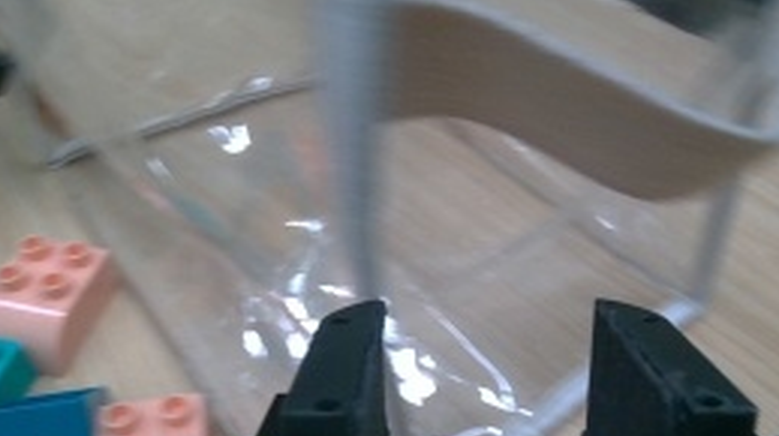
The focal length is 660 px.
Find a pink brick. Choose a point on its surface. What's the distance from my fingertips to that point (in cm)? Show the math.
Where the fingertips would meet: at (487, 345), depth ≈ 11.2 cm
Pink brick: at (40, 305), depth ≈ 22.7 cm
Ahead = object depth - fingertip depth = 22.7 - 11.2 = 11.5 cm
Right of the fingertips ≈ -14.6 cm
Down from the fingertips ≈ -0.7 cm
Straight-line distance = √(ahead² + right² + down²) = √(11.5² + (-14.6)² + (-0.7)²) = 18.6 cm
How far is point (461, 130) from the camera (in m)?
0.36
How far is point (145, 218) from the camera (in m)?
0.29
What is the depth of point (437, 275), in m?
0.28
